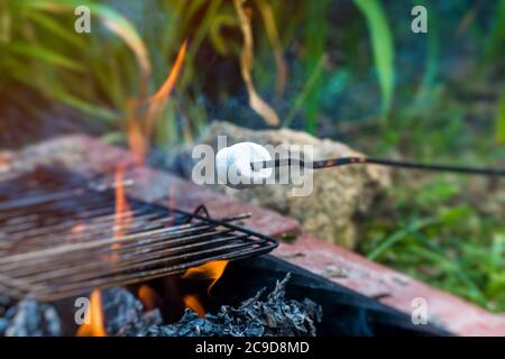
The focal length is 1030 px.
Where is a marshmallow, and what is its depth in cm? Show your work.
Position in the image: (241, 165)
Opposite edges: (217, 169), (271, 159)
Apparent size = sqrt((271 - 217)^2 + (169 - 159)^2) = 55 px
True size ≈ 3.1 cm
Depth = focal length * true size / apparent size = 1030 * 3.1 / 55 = 58.1 cm
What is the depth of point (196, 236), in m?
0.611
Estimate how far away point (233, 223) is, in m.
0.615
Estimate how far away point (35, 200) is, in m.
0.817
